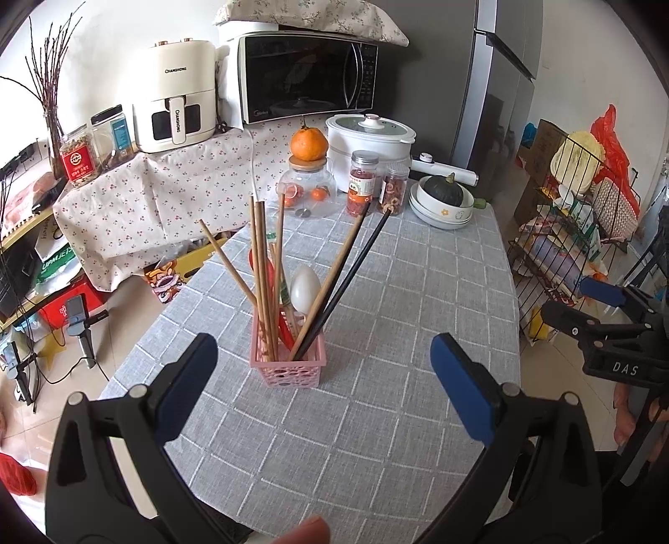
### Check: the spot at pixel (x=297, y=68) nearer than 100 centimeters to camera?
yes

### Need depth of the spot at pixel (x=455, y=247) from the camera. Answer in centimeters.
52.8 centimeters

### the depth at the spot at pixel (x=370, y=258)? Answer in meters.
0.494 meters

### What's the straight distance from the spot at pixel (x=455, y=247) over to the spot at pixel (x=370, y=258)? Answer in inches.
8.3 inches

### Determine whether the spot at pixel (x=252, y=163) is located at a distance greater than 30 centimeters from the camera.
yes

